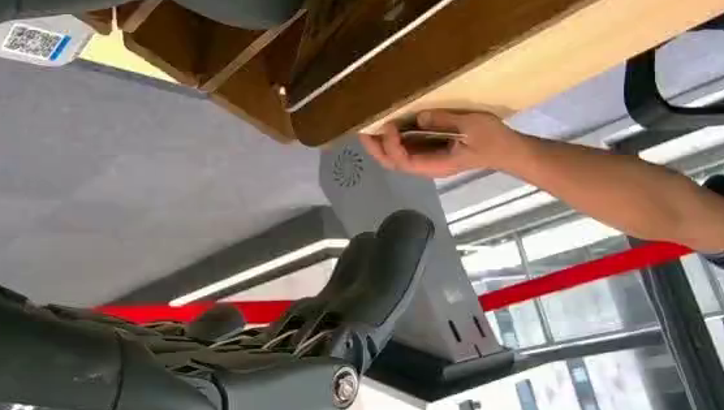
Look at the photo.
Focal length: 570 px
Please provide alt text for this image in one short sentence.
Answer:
A person's hand holds a thin object beside a wooden surface, with a dark robotic hand nearby.
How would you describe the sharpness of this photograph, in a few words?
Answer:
Somewhat soft and slightly blurry.
Estimate the distance from the camera to the point near (427, 136). Use feet.
Answer:
Close to 1.7 feet.
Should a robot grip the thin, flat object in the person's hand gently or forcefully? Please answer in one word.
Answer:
Gently
